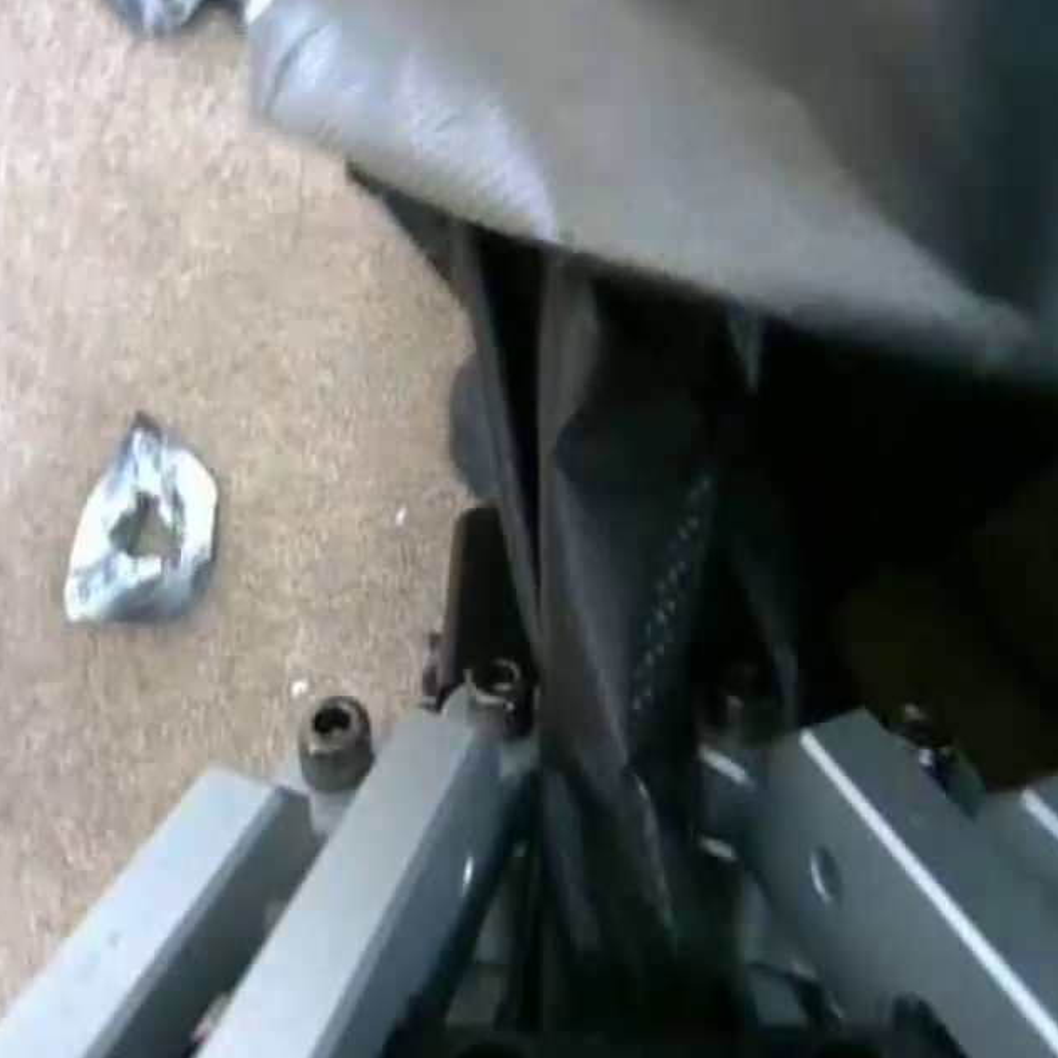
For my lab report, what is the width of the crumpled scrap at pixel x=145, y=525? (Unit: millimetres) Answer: It's about 50 millimetres across.
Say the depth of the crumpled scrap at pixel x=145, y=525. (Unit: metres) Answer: Roughly 0.314 metres from the viewpoint.
